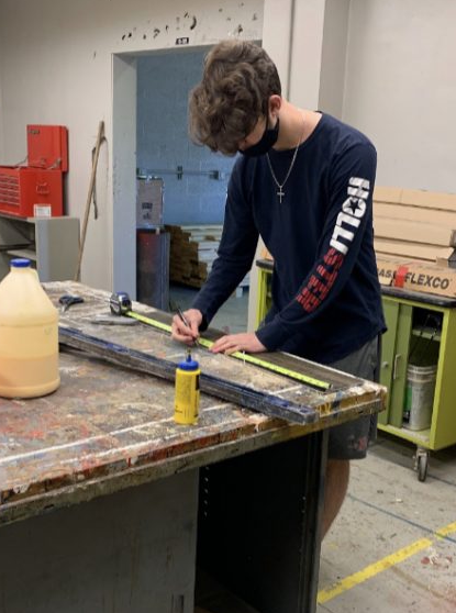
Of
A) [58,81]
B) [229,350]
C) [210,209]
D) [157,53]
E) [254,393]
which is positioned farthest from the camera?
[210,209]

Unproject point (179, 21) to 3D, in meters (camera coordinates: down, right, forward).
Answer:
(-1.84, -0.31, 4.78)

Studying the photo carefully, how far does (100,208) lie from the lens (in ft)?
18.9

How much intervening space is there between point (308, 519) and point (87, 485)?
75 cm

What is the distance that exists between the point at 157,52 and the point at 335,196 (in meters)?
3.63

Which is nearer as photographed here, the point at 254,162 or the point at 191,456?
the point at 191,456

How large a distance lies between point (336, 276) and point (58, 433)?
83 centimetres

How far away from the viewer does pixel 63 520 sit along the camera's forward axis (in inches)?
51.8

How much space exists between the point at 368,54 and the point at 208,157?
12.7 feet

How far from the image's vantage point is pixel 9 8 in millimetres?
6592

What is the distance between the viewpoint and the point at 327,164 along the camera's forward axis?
1863 millimetres

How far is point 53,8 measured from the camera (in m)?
6.02

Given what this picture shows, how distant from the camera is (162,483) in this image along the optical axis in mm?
1445

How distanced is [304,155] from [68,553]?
1.14 m

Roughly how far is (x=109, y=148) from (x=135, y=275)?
101cm

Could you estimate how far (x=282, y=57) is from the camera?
391 cm

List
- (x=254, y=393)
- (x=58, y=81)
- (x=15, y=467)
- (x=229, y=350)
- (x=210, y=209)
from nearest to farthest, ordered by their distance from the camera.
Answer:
(x=15, y=467), (x=254, y=393), (x=229, y=350), (x=58, y=81), (x=210, y=209)

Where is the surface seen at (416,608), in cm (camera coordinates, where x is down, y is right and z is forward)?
(95, 59, 220)

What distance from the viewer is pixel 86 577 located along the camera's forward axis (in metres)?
1.37

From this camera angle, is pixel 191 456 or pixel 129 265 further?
pixel 129 265

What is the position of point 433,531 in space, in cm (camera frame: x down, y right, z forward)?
(85, 78, 267)

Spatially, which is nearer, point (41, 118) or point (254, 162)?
point (254, 162)

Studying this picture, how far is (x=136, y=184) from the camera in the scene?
5880 millimetres
